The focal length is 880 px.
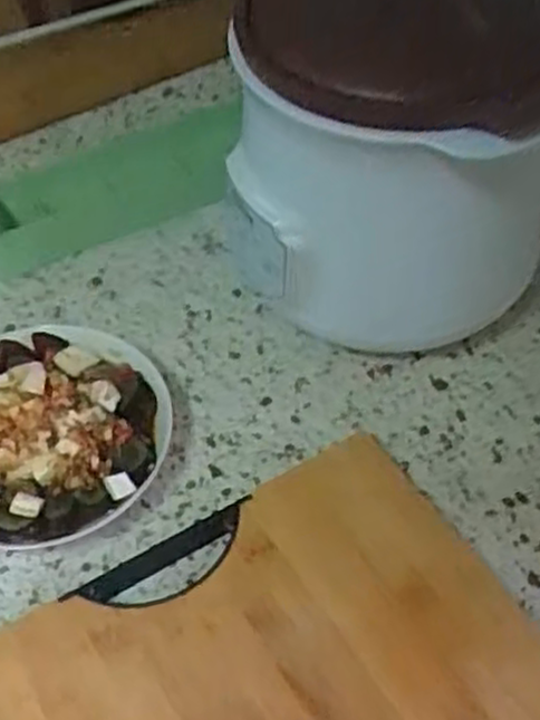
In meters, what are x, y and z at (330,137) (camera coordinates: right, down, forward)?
(0.032, -0.115, 0.464)

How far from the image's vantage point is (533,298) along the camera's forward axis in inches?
25.38

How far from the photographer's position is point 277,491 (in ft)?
1.689

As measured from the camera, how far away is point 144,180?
73.8 cm

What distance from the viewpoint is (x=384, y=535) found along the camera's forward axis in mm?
487

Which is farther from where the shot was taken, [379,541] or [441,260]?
[441,260]

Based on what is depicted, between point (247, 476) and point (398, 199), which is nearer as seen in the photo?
point (398, 199)

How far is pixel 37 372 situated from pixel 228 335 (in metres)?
0.139

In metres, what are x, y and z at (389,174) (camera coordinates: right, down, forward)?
(0.064, -0.098, 0.475)

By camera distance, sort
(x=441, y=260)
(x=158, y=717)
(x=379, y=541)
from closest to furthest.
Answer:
(x=158, y=717), (x=379, y=541), (x=441, y=260)

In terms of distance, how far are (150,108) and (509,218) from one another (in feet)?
1.361

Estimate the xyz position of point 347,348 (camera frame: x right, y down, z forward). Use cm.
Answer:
(5.3, -0.7, 60.6)

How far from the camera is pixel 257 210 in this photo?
1.789 feet

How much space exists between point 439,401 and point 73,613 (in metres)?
0.272

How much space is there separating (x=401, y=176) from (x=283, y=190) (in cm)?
7.4

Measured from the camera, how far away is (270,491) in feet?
1.697

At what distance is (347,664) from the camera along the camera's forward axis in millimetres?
450

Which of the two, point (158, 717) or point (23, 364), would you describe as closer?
point (158, 717)

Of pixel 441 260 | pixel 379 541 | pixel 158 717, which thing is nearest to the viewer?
pixel 158 717

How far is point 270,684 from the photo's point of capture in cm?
44.0

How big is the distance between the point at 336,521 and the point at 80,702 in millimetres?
169

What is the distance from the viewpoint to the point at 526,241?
539mm

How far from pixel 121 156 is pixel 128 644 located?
423 millimetres
